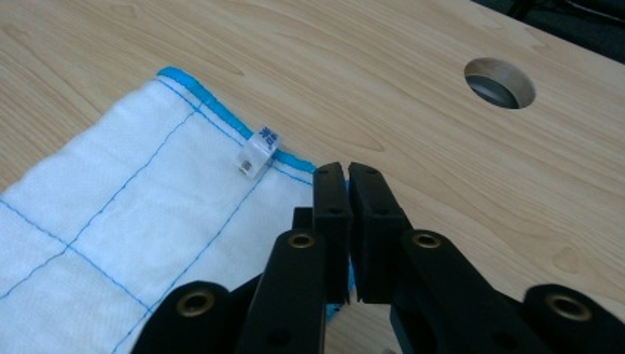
Prompt: What's the camera's distance to the cloth? Round it.
Response: 14 cm

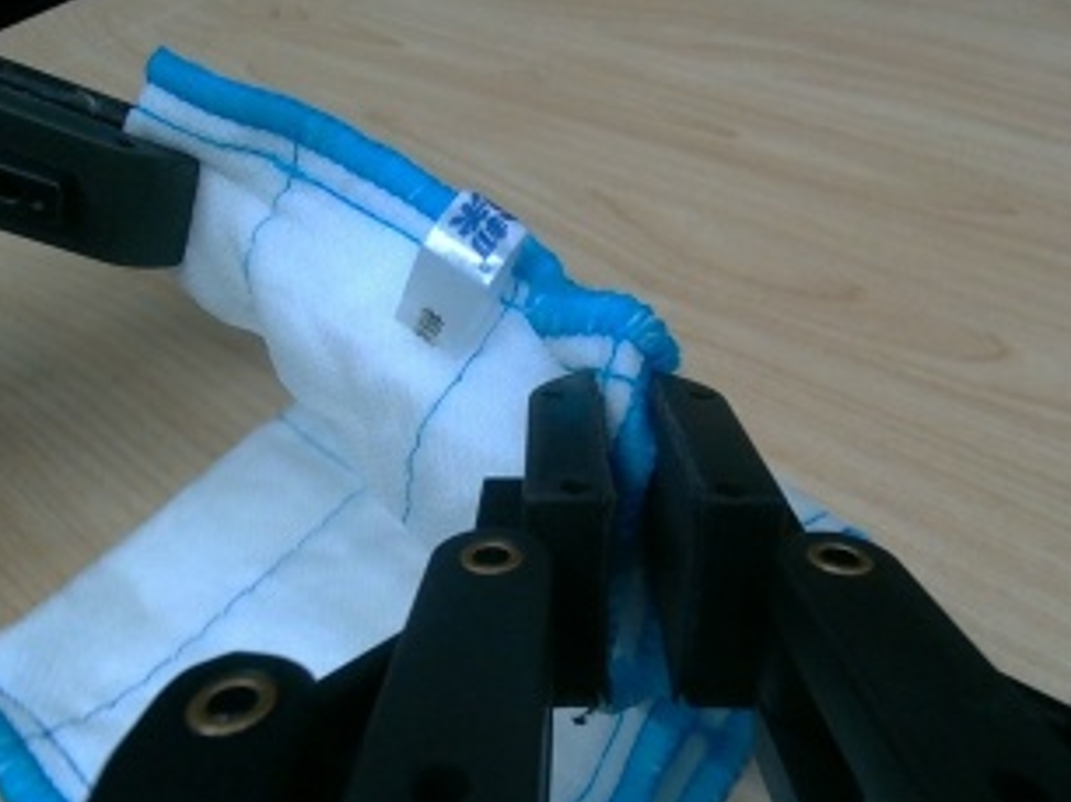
Prompt: What's the camera's distance to the cloth? Round it.
Response: 18 cm

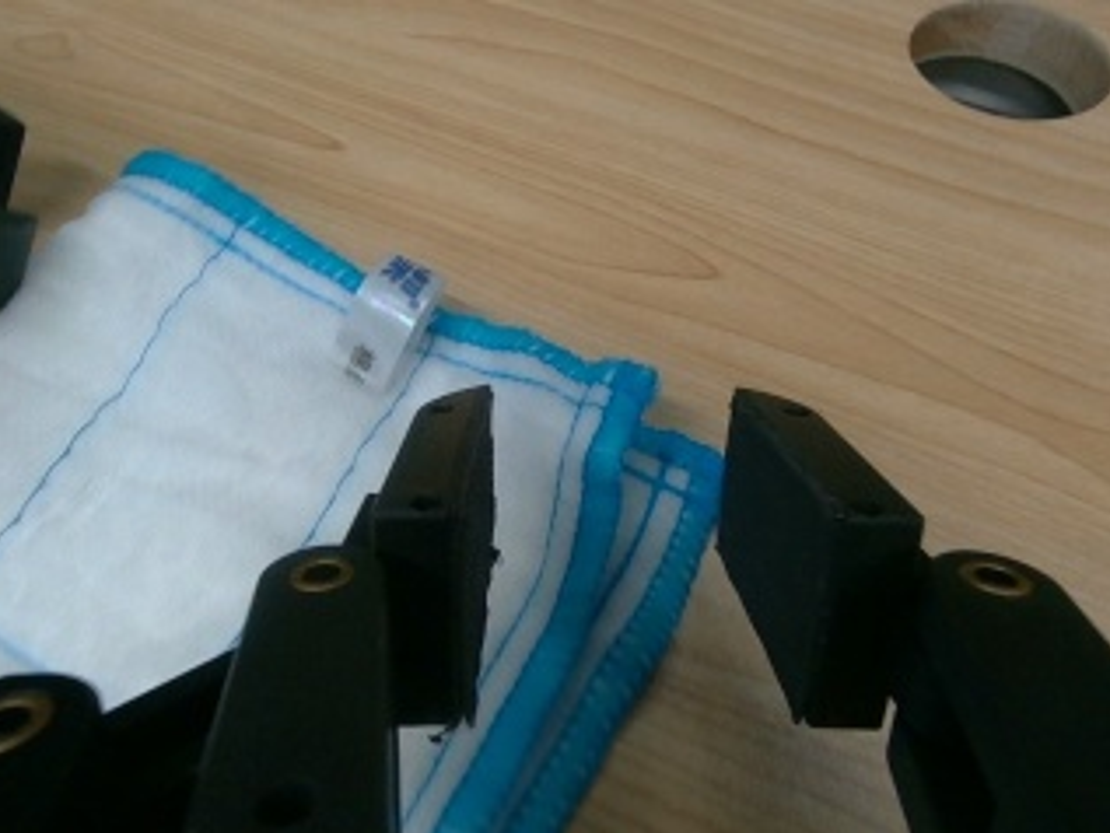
Prompt: What's the camera's distance to the small white label? Round it.
Response: 14 cm

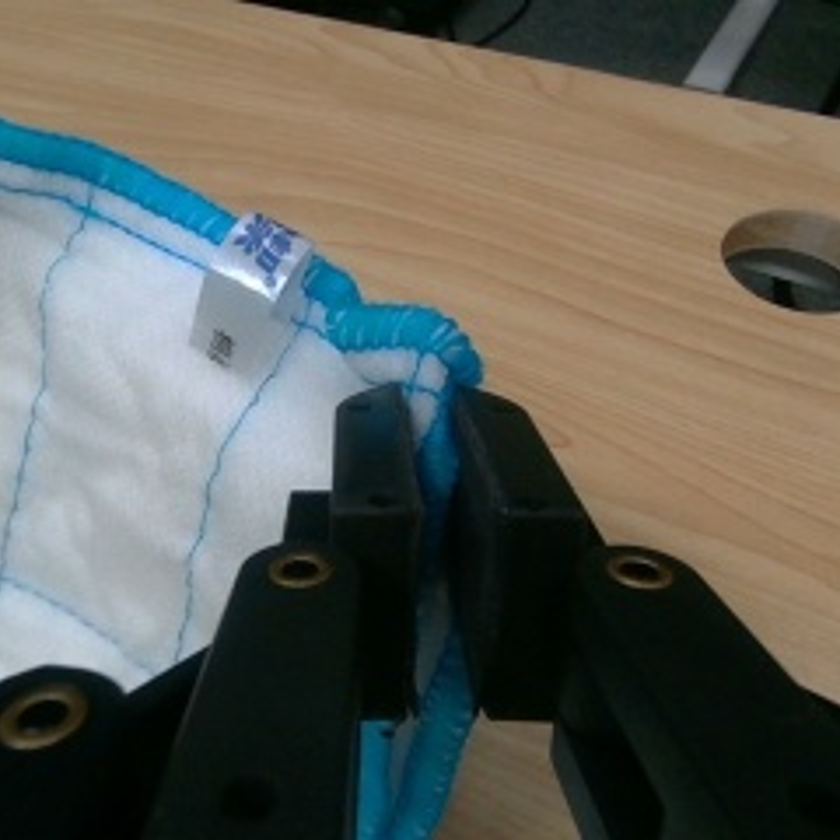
Prompt: What's the camera's distance to the small white label? Round it.
Response: 10 cm

